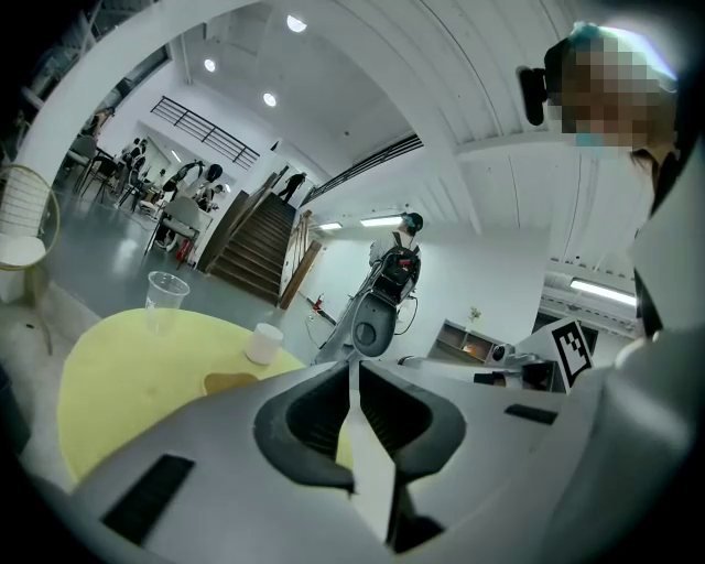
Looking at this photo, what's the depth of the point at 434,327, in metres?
1.970 m.
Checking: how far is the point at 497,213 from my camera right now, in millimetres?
1698 mm.
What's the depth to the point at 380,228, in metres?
3.720 m.
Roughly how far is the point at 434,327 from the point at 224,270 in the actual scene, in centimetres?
310.4 cm.
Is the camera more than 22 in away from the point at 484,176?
Yes.
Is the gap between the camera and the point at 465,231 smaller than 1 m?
No.
